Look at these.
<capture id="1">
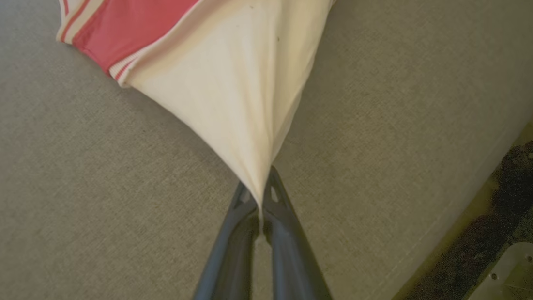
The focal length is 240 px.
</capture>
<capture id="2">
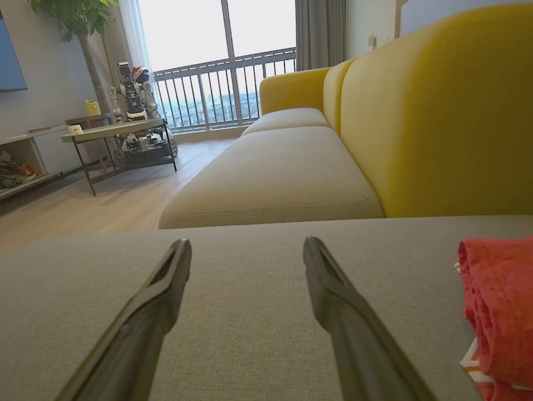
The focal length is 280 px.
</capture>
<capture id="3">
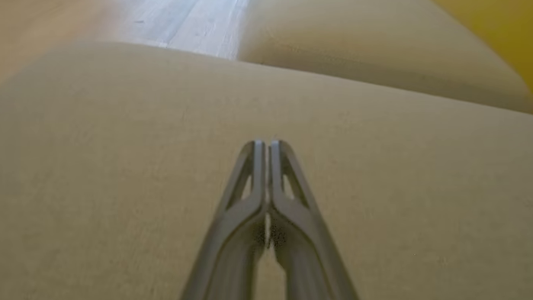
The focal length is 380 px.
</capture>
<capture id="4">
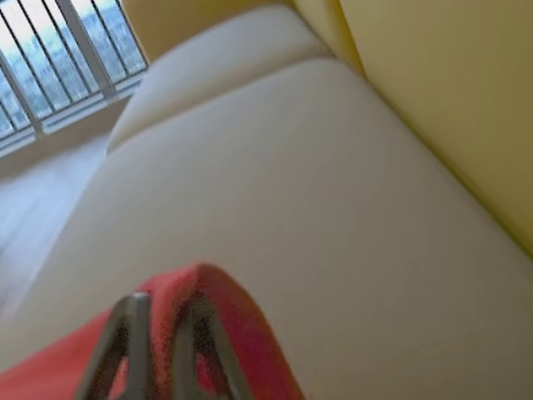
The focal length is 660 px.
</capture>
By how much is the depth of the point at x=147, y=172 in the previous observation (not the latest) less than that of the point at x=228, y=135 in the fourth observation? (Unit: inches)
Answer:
35 inches
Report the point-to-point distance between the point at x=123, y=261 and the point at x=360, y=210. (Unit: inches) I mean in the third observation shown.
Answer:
Roughly 6 inches
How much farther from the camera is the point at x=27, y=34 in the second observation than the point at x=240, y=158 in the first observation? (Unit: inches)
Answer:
93 inches
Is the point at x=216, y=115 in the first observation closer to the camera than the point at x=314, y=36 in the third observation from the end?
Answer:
Yes
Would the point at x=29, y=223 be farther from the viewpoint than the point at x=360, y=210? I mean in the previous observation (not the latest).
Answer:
No
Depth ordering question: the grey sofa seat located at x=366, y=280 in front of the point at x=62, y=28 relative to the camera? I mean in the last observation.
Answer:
Yes
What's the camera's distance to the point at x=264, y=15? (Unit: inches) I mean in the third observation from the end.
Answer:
Roughly 134 inches
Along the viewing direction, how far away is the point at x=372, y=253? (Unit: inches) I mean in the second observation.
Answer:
Roughly 15 inches
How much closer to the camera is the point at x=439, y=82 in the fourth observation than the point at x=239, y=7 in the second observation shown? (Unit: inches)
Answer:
107 inches
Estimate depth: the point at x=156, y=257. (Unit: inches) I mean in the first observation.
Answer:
Roughly 6 inches
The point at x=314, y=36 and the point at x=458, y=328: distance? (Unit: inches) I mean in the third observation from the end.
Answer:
Roughly 142 inches
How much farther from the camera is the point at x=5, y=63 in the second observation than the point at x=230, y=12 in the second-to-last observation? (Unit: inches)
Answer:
23 inches
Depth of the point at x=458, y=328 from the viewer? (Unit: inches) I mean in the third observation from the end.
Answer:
Roughly 10 inches
